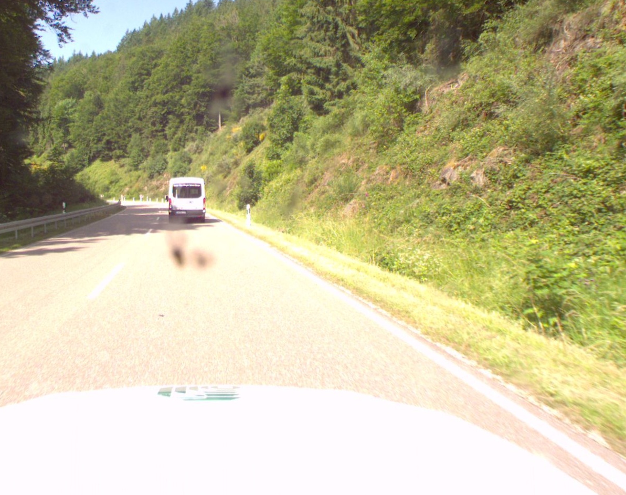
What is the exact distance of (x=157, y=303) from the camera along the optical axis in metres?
7.15

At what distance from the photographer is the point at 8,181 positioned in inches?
2108

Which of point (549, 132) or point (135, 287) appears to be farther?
point (549, 132)

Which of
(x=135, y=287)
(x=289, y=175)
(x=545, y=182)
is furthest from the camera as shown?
(x=289, y=175)

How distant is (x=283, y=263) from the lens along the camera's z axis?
11.4 m

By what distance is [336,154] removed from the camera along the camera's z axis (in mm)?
29313

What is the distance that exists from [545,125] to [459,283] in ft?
18.8

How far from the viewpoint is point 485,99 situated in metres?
18.1

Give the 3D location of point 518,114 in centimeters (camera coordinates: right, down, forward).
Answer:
(500, -341, 1425)

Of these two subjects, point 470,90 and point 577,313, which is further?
point 470,90

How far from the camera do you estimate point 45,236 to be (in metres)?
18.5

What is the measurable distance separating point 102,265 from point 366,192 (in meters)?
11.4

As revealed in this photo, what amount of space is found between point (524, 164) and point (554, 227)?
3.30 m

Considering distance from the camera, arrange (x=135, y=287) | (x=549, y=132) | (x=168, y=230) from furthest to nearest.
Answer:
1. (x=168, y=230)
2. (x=549, y=132)
3. (x=135, y=287)

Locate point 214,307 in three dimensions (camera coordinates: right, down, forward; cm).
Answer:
(-139, 82, 703)

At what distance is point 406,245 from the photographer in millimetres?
11907

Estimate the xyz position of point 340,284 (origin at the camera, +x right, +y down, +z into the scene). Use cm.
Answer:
(38, 60, 917)

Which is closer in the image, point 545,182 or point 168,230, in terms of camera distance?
point 545,182

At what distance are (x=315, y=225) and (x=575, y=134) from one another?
9.32 metres

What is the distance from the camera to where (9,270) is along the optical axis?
982 centimetres

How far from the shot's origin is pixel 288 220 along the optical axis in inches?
888

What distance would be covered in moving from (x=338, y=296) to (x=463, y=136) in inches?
529

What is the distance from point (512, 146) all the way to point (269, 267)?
7.91 meters
